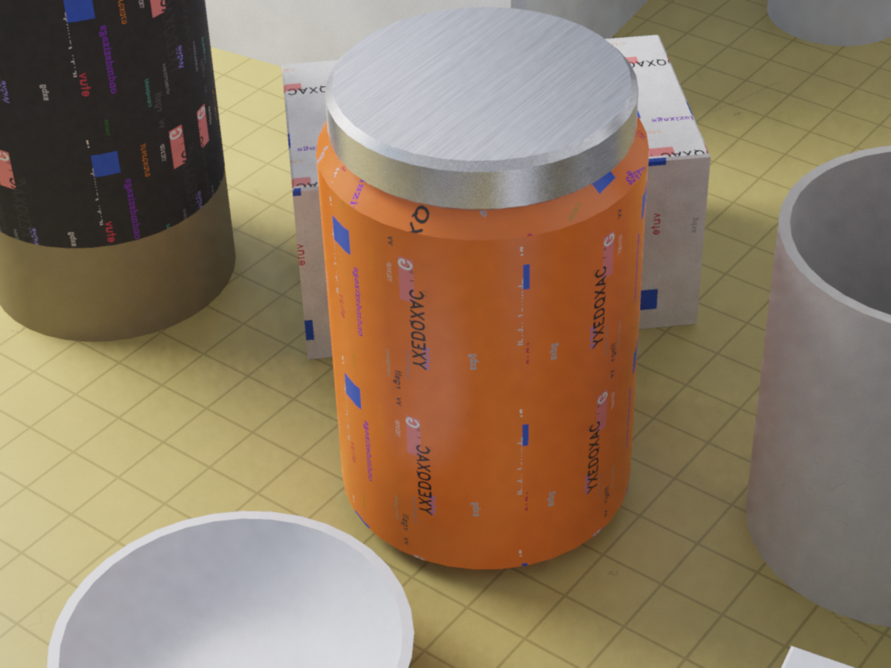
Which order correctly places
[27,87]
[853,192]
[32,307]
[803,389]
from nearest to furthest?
[803,389]
[853,192]
[27,87]
[32,307]

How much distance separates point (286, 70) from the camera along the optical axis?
61.6cm

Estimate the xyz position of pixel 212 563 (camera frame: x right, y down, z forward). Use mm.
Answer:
(-67, 66, 508)

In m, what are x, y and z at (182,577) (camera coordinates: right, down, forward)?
(-0.075, 0.070, 0.506)

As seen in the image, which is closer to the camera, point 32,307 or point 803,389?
point 803,389

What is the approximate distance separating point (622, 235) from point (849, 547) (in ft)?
0.362

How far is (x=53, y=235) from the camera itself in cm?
58.6

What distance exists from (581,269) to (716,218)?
0.711 ft

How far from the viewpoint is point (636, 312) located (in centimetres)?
49.7

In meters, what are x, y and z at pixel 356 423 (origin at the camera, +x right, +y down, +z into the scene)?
(-0.026, 0.026, 0.508)

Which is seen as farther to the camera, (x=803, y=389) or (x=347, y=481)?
(x=347, y=481)

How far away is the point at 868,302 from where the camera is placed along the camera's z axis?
53.5 centimetres

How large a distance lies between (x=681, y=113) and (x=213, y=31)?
25.8 centimetres

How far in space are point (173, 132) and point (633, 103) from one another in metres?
0.184

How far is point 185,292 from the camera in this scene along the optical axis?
615 millimetres

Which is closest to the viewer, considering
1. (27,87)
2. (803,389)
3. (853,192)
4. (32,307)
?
(803,389)

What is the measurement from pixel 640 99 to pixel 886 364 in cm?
17.7

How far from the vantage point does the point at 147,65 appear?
55.8 cm

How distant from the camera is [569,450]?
496mm

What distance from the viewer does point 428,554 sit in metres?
0.518

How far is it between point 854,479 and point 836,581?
4.0cm

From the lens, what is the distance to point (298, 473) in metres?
0.559

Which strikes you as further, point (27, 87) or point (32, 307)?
point (32, 307)
